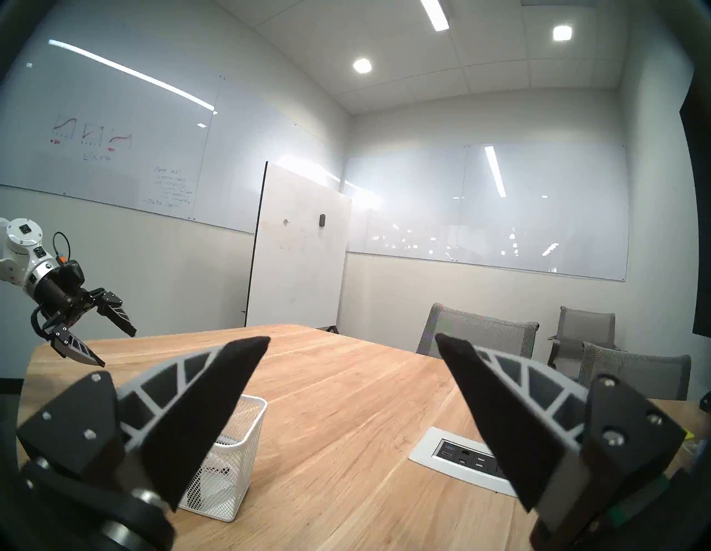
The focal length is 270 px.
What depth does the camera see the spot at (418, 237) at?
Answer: Estimated at 2826 millimetres.
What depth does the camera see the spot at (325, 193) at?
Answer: Estimated at 2713 millimetres.
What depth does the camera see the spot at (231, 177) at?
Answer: Estimated at 2180 millimetres.
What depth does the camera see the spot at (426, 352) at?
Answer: Estimated at 1181 millimetres.
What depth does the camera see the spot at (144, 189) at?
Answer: Estimated at 1650 millimetres.
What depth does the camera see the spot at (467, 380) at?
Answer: Estimated at 87 millimetres.
